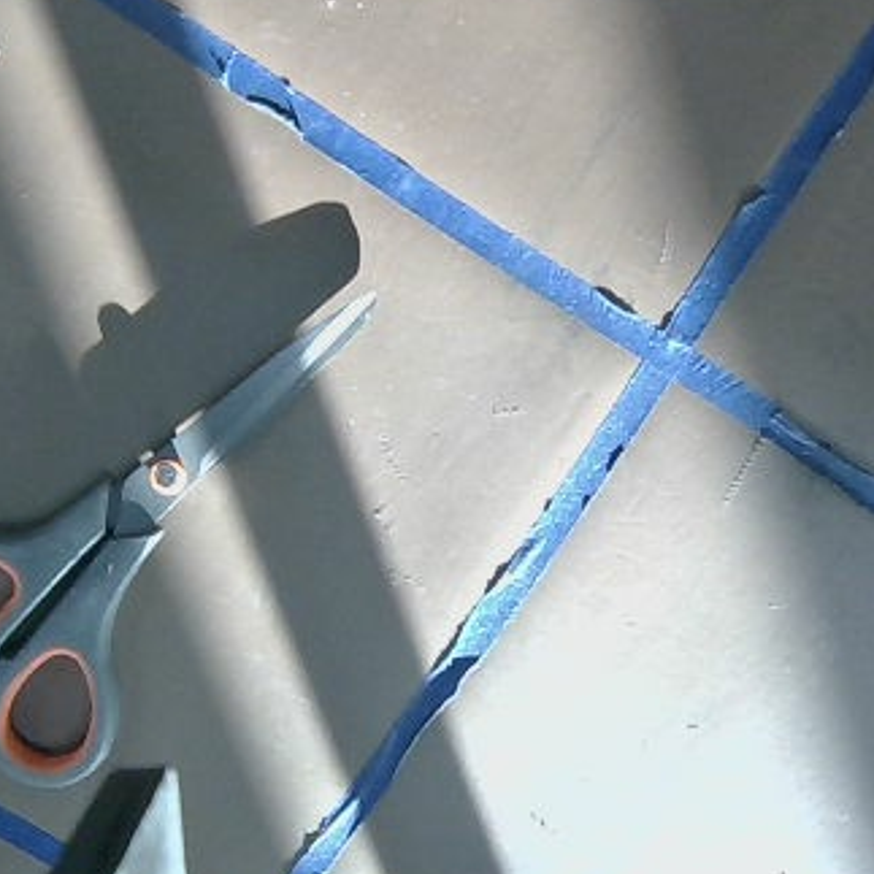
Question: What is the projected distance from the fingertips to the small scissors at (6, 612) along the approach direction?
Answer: 20.0 cm along the approach axis.

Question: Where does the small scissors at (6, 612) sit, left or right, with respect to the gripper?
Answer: Going by the photo, left.

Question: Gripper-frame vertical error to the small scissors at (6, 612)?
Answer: You'd move 4.4 cm down.

